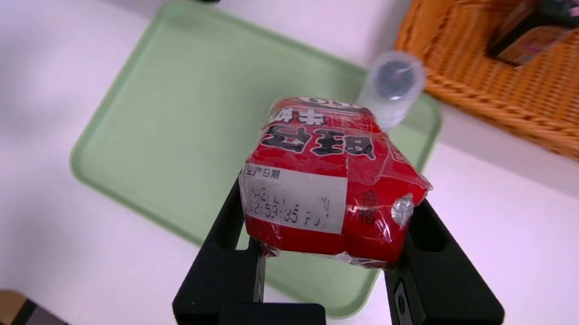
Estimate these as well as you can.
depth of point column 170, row 240 - 0.35m
sensor-to-point column 495, row 95 distance - 0.35m
front-most of point column 546, row 91, point column 339, row 150 - Point column 339, row 150
measured depth of point column 125, row 32 - 0.42m
point-to-point distance point column 507, row 40–point column 170, row 240 - 0.42m
point column 78, row 84 depth estimate - 0.41m
